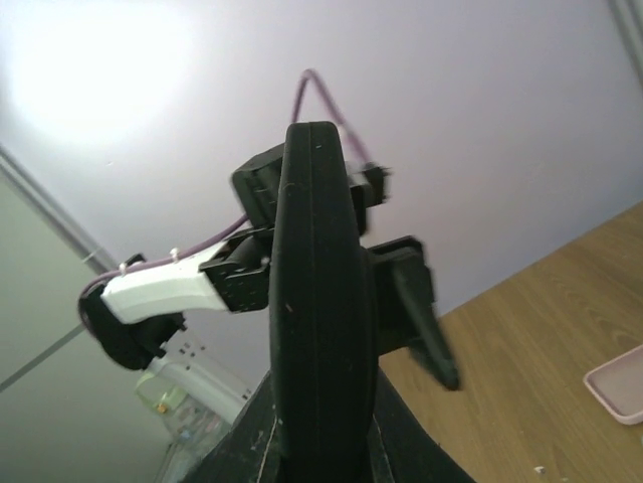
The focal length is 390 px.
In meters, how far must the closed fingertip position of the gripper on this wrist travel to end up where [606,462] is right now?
0.469

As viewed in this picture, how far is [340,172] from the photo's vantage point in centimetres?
7.7

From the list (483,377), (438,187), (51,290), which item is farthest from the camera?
(51,290)

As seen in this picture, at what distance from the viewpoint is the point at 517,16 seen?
0.633 metres

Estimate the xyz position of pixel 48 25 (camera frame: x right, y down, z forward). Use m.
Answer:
(-0.462, -0.366, 0.656)

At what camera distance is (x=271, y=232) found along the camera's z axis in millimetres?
329

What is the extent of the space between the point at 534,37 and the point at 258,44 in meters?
0.460

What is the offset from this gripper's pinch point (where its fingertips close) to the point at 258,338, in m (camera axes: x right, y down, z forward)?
(-0.144, 0.180, 0.781)

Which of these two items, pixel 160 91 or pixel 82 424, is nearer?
pixel 160 91

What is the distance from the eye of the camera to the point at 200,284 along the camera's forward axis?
393 mm

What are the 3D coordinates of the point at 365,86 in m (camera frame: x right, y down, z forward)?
(0.073, -0.271, 0.678)

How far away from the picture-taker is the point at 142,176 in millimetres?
744

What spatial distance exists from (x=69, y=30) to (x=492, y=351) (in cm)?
87.6

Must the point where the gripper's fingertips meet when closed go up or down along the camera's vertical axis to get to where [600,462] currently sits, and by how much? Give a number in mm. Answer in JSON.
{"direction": "down", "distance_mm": 197}

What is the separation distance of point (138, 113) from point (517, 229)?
0.744m

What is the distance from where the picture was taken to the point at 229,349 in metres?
0.889

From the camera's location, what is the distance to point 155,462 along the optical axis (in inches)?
40.85

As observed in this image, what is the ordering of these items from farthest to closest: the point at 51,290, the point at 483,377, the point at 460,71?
the point at 51,290 > the point at 460,71 > the point at 483,377

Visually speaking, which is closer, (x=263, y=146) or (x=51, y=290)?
(x=263, y=146)

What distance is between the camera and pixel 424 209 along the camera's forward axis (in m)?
0.753

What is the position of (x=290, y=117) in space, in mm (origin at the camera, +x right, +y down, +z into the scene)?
(-57, -224, 700)

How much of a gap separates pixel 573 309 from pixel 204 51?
28.39 inches

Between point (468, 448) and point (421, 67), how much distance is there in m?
0.587

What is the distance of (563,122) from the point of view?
69.0 centimetres

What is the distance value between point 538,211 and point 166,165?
2.336 ft

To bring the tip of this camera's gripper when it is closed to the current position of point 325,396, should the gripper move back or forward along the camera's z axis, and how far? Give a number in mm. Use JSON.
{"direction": "back", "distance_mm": 43}

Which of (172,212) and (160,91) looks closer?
(160,91)
